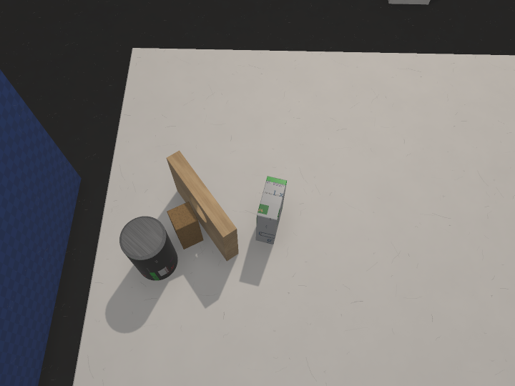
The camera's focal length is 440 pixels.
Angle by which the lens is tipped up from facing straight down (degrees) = 26
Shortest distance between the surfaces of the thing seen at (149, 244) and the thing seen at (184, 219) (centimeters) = 1.3
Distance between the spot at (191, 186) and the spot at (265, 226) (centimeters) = 12.9
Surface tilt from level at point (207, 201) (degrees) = 0
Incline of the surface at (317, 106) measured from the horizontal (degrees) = 0
